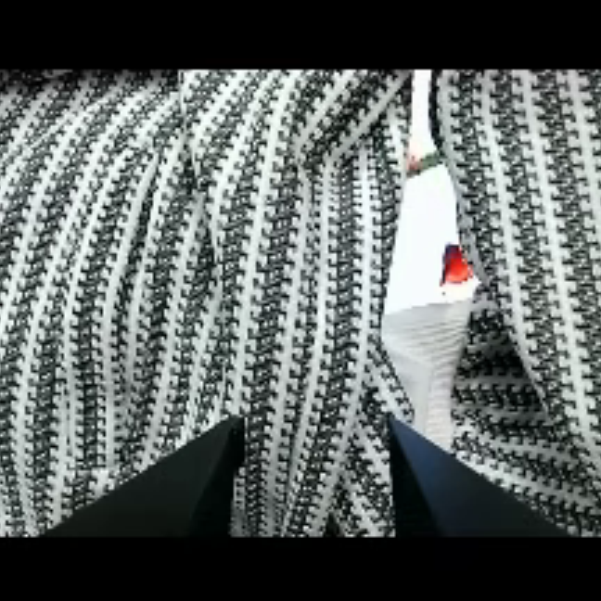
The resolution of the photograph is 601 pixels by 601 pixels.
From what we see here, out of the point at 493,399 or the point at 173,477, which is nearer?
the point at 173,477

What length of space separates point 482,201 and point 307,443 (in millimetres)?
107

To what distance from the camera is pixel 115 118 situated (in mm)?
250

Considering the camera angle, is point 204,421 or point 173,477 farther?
point 204,421

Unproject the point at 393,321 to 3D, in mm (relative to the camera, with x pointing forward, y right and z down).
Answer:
(251, 36, 8)

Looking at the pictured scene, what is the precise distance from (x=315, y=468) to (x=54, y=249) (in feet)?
0.412

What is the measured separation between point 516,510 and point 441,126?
0.162 meters

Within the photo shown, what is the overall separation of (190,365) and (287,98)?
102mm

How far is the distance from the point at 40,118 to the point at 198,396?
0.133 meters

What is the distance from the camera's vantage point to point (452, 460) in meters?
0.136

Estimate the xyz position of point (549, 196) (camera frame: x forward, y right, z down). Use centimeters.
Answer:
(23.6, 8.8, -3.7)

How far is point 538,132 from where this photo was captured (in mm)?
241

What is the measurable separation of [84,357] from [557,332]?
16.9 cm

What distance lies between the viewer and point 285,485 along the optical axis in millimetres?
219

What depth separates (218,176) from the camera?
0.721 feet

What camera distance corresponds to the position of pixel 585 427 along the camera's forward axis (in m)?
0.218

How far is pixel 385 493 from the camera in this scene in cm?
22.2

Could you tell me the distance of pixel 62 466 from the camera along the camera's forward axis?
235 millimetres

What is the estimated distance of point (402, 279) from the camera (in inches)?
9.88

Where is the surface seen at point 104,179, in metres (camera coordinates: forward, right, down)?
(0.237, -0.073, -0.045)

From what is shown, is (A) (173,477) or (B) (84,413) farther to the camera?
(B) (84,413)
